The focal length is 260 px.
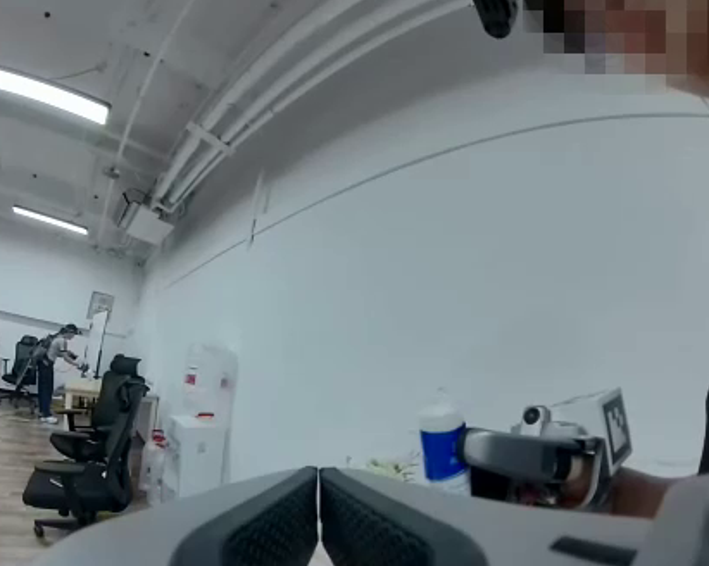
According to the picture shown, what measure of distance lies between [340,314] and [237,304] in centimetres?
91.4

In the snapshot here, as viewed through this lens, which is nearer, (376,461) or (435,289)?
(376,461)

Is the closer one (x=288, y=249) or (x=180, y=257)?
(x=288, y=249)

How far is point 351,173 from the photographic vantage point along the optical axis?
4.722 ft

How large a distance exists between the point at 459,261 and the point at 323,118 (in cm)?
160.6

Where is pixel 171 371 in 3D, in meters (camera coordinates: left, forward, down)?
(1.788, 2.056, 0.814)

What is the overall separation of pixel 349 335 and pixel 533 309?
0.665 m

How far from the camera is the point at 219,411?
1289 mm

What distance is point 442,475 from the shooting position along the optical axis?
0.465 feet

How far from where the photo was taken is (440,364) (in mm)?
817

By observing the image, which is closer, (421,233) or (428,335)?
(428,335)

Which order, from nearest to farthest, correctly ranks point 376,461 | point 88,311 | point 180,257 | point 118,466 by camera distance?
point 376,461, point 118,466, point 180,257, point 88,311

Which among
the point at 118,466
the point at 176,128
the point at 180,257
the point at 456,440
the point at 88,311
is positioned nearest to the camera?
the point at 456,440

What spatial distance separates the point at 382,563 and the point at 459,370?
0.813 meters

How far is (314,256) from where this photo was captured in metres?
1.356

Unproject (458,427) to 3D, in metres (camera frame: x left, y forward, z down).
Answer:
(-0.071, 0.152, 0.091)

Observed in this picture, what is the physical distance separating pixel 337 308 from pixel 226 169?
258.3 cm

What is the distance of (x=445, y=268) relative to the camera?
0.940 meters

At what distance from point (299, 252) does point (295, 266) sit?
8.3 centimetres

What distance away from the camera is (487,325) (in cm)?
79.0

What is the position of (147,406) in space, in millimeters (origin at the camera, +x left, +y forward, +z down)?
(2417, 2219, 1361)

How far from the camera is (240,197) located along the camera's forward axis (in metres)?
2.236

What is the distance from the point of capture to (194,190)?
309.6cm
